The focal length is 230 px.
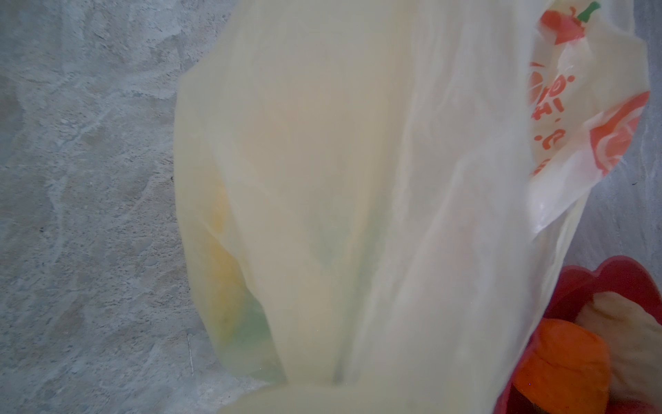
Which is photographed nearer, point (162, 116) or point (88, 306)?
point (88, 306)

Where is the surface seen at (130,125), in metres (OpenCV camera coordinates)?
(-0.129, -0.055, 0.154)

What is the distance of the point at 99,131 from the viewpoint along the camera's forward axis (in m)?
0.149

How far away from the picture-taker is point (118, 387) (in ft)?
0.431

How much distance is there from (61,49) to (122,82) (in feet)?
0.128

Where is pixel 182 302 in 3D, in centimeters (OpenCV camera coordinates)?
(-8.9, 5.3, 14.6)

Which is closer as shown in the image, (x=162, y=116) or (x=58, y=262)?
(x=58, y=262)

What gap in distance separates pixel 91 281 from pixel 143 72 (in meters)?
0.133

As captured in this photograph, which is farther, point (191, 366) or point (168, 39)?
point (168, 39)

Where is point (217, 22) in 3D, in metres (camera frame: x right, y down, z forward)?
(-0.083, -0.140, 0.181)

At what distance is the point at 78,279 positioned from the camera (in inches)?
5.29

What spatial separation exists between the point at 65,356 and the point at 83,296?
30 millimetres

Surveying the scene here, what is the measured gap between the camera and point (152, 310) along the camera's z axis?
14.1cm

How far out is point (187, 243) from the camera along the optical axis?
0.152 metres

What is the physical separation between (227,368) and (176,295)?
54 mm

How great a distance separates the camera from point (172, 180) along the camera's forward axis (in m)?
0.156

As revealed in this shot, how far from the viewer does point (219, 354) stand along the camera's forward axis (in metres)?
0.145

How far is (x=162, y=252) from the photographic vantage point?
0.484 feet

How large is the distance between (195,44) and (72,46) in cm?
7.4

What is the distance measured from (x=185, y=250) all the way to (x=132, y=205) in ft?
0.137

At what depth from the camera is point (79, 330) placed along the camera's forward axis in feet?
0.429
